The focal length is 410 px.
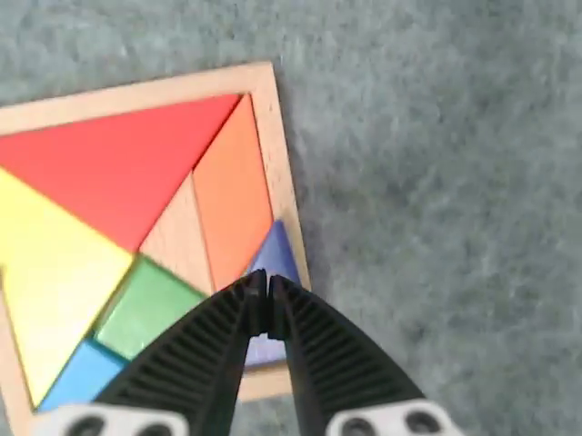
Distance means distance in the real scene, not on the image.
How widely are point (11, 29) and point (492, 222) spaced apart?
0.196 meters

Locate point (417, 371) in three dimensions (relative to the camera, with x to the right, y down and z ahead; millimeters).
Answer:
(46, 60, 161)

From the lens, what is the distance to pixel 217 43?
0.502 ft

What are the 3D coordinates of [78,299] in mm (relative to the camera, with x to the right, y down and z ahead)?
(-81, 30, 150)

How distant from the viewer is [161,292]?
0.153 metres

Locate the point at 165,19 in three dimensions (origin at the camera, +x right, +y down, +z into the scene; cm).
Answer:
(-4.9, -7.4, 15.2)

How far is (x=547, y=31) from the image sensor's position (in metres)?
0.153

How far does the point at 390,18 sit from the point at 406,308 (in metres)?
0.110

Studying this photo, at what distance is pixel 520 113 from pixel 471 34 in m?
0.035

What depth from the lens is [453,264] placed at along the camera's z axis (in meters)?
0.159

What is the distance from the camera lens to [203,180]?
148 millimetres

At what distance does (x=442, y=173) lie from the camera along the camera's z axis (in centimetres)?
15.7

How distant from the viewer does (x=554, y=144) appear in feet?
0.512

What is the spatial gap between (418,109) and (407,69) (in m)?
0.015

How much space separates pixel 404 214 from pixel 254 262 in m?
0.060

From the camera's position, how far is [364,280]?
159 millimetres

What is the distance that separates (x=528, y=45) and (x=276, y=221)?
11.5cm

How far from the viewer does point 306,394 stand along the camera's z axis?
0.275 ft
